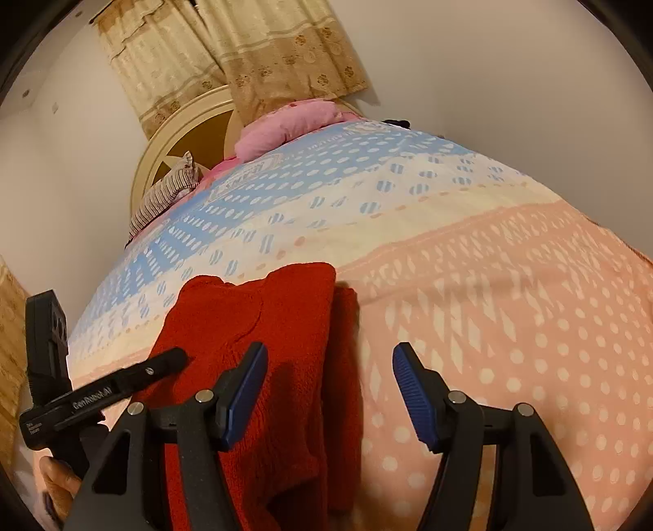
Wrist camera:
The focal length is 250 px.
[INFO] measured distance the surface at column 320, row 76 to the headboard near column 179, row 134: 99.2 cm
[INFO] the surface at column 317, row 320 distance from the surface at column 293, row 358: 3.3 cm
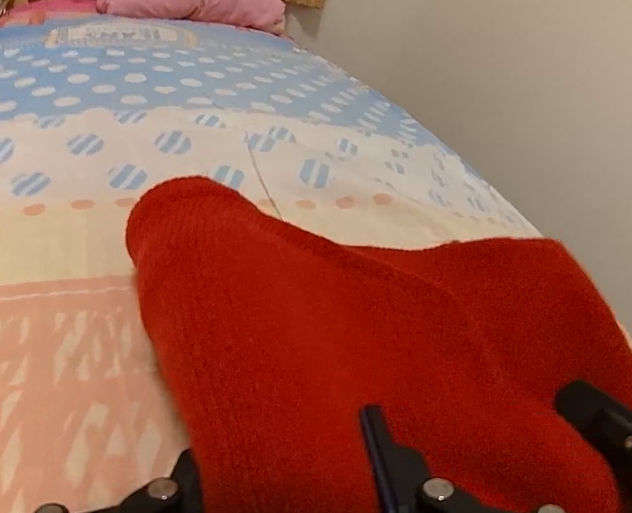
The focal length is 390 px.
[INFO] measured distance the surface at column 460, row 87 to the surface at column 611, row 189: 76.6 cm
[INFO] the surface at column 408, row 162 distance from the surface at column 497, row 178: 113.5 cm
